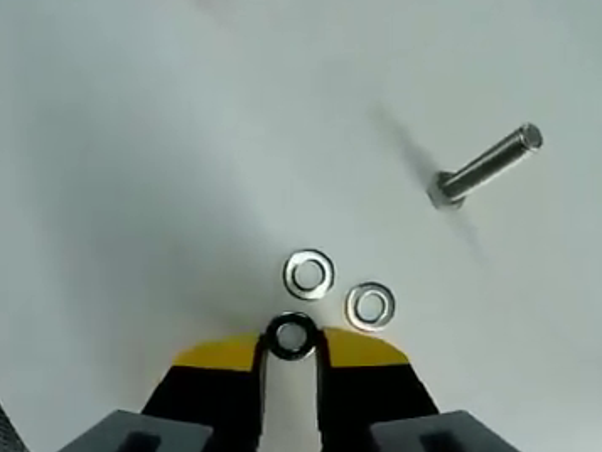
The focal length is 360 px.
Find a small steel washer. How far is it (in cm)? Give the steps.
Pixel: (307, 257)
Edges: (284, 274), (334, 274)
Size in pixels = 334 - 284 = 50 px
True size: about 1.9 cm
Depth = focal length * true size / size in pixels = 360 * 1.9 / 50 = 13.7 cm
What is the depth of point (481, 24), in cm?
17.8
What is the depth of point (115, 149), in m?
0.146
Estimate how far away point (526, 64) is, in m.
0.170
